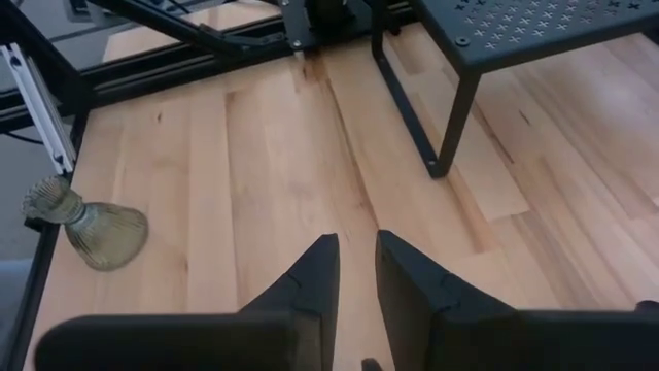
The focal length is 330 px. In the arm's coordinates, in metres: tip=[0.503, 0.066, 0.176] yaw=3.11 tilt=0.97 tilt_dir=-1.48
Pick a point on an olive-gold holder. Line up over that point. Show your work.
Olive-gold holder: at (89, 227)
Spot straight below the gripper: (378, 341)
Gap right in the image ≈ -0.250 m
Gap up in the image ≈ 0.091 m
Image right, in the arm's axes = (cos(yaw), sin(yaw)) = (cos(3.11), sin(3.11)) = (-1.000, 0.032)
Image up, in the arm's axes = (-sin(yaw), cos(yaw)) = (-0.032, -1.000)
Move = gap right × image right + gap up × image up = -0.250 × (-1.000, 0.032) + 0.091 × (-0.032, -1.000) = (0.247, -0.099) m
New position = tip + move = (0.503, 0.066) + (0.247, -0.099) = (0.750, -0.033) m
Length of the move = √(0.247² + (-0.099)²) = 0.266 m
Lined up to begin with (within 0.02 m)? 0.266 ≥ 0.02, so no
